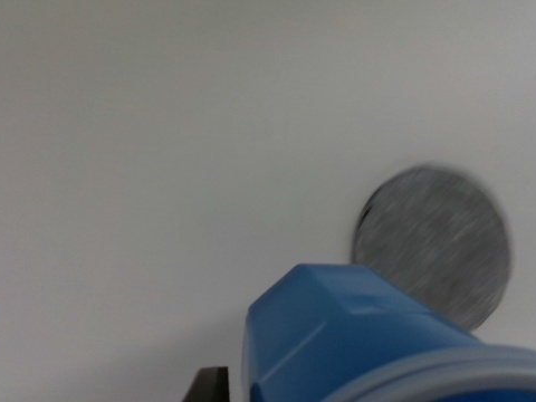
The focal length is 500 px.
From the viewpoint of this photo, the cup mat near x=436, y=237 is 26.8 centimeters away.
For the cup mat near x=436, y=237, the width is 9.0 centimeters.
